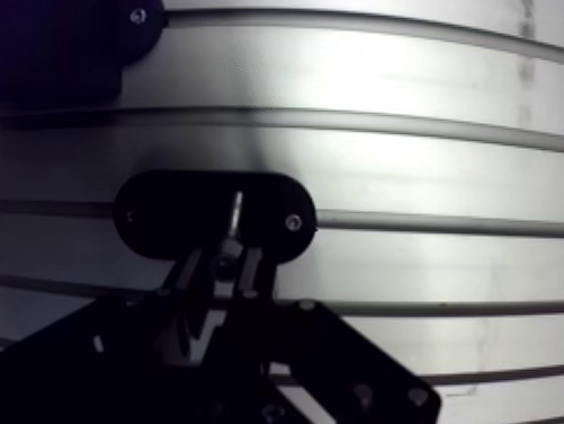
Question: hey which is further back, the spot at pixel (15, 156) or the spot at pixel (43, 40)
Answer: The spot at pixel (15, 156)

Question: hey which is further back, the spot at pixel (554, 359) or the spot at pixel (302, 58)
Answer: The spot at pixel (554, 359)

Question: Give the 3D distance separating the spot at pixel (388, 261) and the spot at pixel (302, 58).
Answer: 113 millimetres

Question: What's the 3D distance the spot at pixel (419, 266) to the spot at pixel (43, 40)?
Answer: 207 millimetres

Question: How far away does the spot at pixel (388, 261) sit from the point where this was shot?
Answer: 222 millimetres

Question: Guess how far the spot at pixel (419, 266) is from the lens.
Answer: 222 millimetres

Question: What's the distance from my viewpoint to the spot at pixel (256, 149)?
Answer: 211 millimetres

